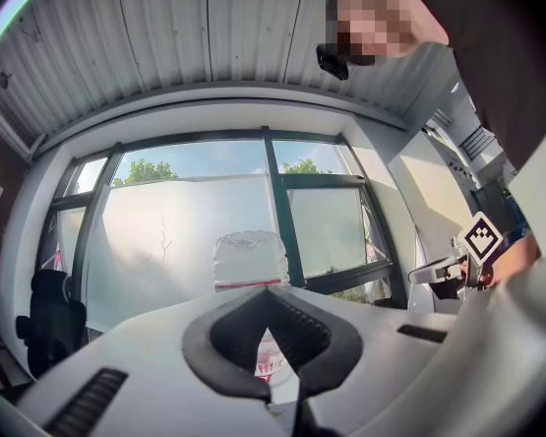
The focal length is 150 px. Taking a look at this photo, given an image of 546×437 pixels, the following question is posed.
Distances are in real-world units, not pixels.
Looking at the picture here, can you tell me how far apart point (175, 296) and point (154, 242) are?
0.41 meters

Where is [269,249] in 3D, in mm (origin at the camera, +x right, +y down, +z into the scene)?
(-11, 87, 408)

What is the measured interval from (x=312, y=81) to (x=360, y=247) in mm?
1713

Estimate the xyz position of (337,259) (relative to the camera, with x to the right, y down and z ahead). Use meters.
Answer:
(0.487, 0.307, 1.054)

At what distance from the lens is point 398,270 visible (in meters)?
0.98

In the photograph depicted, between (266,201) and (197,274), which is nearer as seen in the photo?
(197,274)

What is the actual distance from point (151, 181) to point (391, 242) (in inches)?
83.63

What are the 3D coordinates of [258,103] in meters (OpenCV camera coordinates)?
(-0.122, -1.036, 1.131)

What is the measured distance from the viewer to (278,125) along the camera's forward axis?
1.38 metres

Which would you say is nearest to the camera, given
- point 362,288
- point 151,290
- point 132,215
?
point 151,290

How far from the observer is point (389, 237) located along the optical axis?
109.8 cm

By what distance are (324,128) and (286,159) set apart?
658 millimetres

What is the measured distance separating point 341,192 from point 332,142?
69.3cm

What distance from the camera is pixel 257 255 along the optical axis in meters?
0.39

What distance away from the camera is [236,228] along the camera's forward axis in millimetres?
1011

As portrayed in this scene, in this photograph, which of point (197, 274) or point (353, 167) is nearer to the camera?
point (197, 274)

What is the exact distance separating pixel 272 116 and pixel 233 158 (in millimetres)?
579

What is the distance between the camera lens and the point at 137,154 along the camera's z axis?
1.12 m

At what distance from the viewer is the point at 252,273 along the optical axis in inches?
14.48

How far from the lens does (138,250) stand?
2.714 feet

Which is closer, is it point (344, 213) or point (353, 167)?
point (344, 213)

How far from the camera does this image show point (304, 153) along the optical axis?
1.42 m

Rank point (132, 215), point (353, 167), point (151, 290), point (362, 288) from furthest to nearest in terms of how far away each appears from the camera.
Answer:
point (353, 167)
point (362, 288)
point (132, 215)
point (151, 290)
